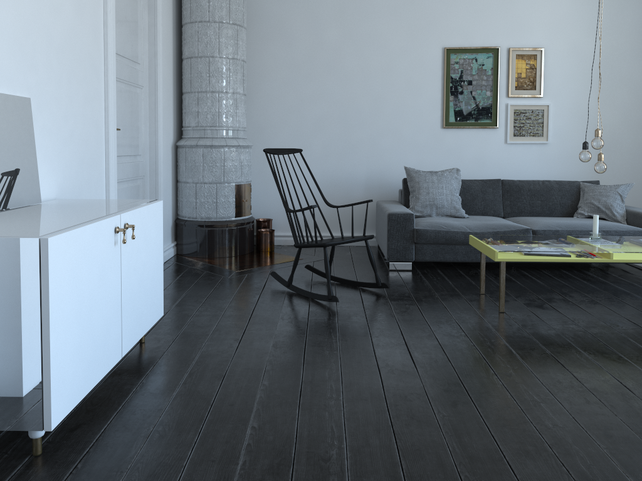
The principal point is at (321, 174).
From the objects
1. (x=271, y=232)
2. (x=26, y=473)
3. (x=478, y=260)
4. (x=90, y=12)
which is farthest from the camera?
(x=271, y=232)

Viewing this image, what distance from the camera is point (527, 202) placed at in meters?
5.21

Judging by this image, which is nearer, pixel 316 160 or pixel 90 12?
pixel 90 12

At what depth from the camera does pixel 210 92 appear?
500 centimetres

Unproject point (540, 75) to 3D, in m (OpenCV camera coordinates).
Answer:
(2.21, -1.00, 5.58)

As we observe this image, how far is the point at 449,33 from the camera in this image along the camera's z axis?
557 cm

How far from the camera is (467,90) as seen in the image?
5.60 meters

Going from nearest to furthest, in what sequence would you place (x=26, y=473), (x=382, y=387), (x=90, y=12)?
(x=26, y=473), (x=382, y=387), (x=90, y=12)

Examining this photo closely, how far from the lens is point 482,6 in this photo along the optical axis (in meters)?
5.56

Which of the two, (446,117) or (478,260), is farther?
(446,117)

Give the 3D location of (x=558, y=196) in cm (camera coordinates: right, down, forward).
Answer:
(224, 21, 521)

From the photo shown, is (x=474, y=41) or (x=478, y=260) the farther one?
(x=474, y=41)

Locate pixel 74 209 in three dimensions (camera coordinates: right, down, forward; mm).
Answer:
(-2902, 410, 6512)

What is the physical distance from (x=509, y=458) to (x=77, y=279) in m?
1.57

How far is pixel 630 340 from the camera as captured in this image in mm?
2942

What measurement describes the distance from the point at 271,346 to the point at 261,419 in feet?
2.51

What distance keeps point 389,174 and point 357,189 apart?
36 cm

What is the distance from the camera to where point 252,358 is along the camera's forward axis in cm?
265

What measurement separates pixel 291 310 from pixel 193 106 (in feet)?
7.86

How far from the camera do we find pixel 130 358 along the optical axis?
2634 millimetres

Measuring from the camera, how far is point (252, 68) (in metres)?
5.61

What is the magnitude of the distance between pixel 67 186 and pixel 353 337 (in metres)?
1.76

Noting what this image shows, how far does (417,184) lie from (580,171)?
6.13ft
